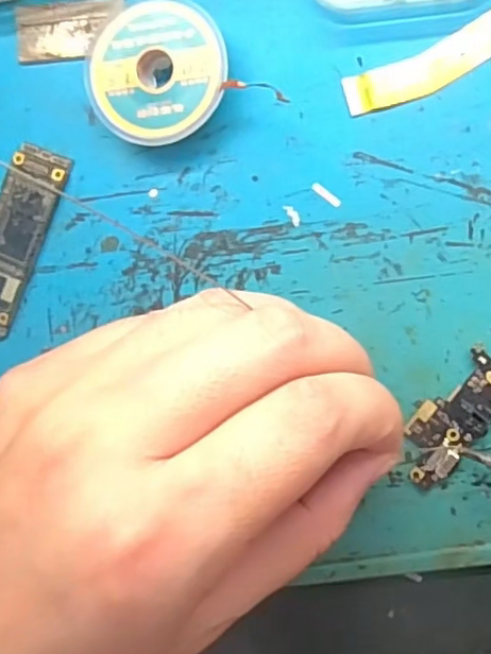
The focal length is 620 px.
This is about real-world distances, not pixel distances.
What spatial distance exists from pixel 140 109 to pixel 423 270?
0.10 m

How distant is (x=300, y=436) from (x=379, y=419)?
0.03 m

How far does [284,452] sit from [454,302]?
84 mm

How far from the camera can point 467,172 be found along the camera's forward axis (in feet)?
0.59

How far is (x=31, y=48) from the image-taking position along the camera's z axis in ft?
0.70

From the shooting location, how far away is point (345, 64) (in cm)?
18.7

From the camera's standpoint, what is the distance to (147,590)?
0.410 feet

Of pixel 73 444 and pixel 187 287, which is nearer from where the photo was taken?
pixel 73 444

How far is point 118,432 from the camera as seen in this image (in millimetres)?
134

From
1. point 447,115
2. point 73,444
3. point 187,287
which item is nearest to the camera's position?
point 73,444

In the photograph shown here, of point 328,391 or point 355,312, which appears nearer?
point 328,391

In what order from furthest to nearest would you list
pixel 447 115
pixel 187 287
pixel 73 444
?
1. pixel 187 287
2. pixel 447 115
3. pixel 73 444

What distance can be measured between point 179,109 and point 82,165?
0.04 m

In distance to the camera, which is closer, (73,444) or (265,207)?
(73,444)

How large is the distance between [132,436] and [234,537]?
0.094 feet

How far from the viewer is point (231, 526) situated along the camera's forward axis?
127 millimetres

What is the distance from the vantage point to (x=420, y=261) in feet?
0.61

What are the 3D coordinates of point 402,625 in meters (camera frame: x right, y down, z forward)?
(0.049, 0.091, 0.197)

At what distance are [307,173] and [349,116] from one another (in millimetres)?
22

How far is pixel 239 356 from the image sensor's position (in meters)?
0.14

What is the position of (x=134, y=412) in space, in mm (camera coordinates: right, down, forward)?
(-22, 17, 135)

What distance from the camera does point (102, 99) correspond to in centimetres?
19.7

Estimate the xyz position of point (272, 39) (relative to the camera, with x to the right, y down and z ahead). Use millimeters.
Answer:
(9, -92, 192)
